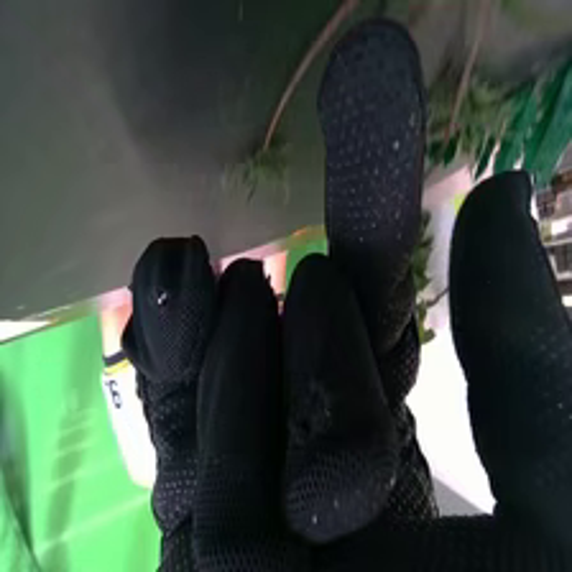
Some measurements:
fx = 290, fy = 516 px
**From where this photo was taken, how far away is the surface at (24, 545)? Tell me briefly.**
Around 109.0 cm.

**Let me know the depth of the surface at (26, 460). Tell me briefly.**
Depth: 110.4 cm.

**What's the depth to the surface at (70, 432)? Answer in a sentence.**
The depth is 115.1 cm.

**Could you work out the distance between the surface at (70, 432) and the surface at (49, 420)? Tell me briefly.**
Best guess: 7.7 cm.

**Tell me how far into the scene the surface at (49, 420) sits, measured from the camera. Answer in a sentence.**
The camera is 113.3 cm from the surface at (49, 420).

**how far is the surface at (24, 545) from the surface at (77, 534) in real life
Tell me briefly.**
Approximately 16.8 cm.

